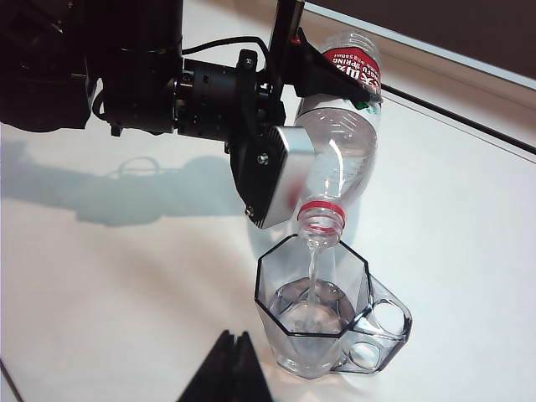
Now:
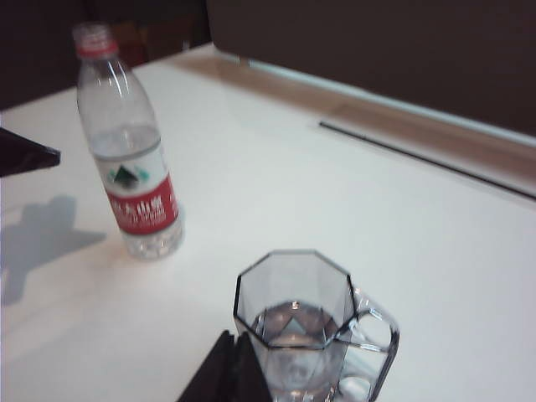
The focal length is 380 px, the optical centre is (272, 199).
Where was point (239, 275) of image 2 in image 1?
[260, 257]
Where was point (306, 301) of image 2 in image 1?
[322, 276]
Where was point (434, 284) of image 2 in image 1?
[447, 254]
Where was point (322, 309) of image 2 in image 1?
[337, 285]
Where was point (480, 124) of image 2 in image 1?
[513, 76]
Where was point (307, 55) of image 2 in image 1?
out of view
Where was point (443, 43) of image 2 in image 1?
out of view
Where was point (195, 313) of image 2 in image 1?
[216, 276]
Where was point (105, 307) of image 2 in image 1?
[131, 267]
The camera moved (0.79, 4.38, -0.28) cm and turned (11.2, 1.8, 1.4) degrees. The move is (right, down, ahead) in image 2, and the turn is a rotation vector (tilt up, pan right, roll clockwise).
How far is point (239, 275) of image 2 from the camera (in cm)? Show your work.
Same point in image 1: (260, 257)
Lens distortion: small
Corrected for the turn = (260, 257) rotated by (-11.2, -1.8, -1.4) degrees = (250, 337)
Shift in y = 337 - 275 = 62 px
Pixels from centre = 337 - 199 = 138 px
Depth = (focal length * move down - pixels from centre * move ahead) / shift = (380 * 4.38 - 138 * (-0.28)) / 62 = (1664.4 - (-38.64)) / 62 = 1703.04 / 62 = 27.5 cm
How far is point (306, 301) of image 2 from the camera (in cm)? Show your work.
Same point in image 1: (322, 276)
Lens distortion: small
Corrected for the turn = (322, 276) rotated by (-11.2, -1.8, -1.4) degrees = (315, 356)
Shift in y = 356 - 301 = 55 px
Pixels from centre = 356 - 199 = 157 px
Depth = (focal length * move down - pixels from centre * move ahead) / shift = (380 * 4.38 - 157 * (-0.28)) / 55 = (1664.4 - (-43.96)) / 55 = 1708.36 / 55 = 31.1 cm
